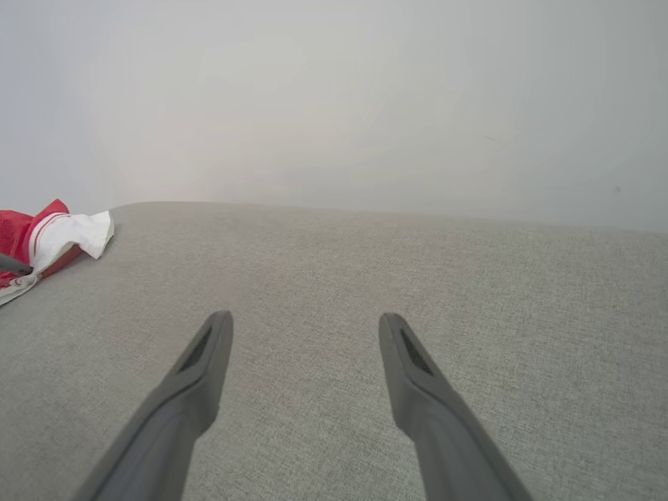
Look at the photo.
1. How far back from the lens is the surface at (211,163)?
72.0 centimetres
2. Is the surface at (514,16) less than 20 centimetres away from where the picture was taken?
no
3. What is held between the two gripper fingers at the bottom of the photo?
Nothing
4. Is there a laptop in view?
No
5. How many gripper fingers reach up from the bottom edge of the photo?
Two
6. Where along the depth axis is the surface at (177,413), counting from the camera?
7.4 centimetres
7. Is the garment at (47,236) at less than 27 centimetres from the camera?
no
